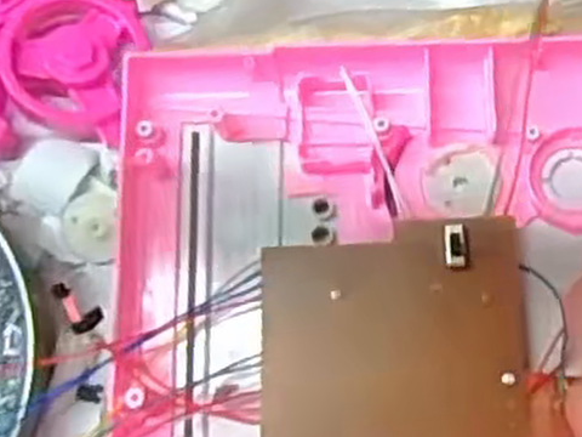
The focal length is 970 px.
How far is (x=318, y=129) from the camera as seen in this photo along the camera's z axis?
296 millimetres

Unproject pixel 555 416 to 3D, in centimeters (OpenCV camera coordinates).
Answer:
(7.5, 5.6, 26.8)

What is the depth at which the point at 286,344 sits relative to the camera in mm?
273

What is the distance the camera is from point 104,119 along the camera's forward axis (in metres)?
0.335

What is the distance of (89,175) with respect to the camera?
0.339 meters

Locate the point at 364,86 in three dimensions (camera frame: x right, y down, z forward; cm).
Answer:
(2.2, -4.0, 29.2)

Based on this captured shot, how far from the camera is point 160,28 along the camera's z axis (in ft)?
1.156

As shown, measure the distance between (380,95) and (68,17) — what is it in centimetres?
11.8

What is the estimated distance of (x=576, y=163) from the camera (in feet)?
0.931

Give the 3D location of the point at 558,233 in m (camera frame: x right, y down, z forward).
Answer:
(0.080, 0.005, 0.281)

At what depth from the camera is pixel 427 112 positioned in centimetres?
29.0

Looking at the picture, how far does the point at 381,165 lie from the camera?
0.946 ft

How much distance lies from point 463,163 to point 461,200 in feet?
0.038

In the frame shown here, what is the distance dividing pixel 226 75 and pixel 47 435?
5.03 inches

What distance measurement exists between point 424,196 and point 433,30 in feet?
0.164

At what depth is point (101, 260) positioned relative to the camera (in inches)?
13.26

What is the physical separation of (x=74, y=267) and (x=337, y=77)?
0.115 meters

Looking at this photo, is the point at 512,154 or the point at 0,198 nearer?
the point at 512,154

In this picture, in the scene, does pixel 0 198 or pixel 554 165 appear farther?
pixel 0 198

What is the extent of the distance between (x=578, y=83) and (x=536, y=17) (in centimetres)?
2.4

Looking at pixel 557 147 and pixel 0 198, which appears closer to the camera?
pixel 557 147
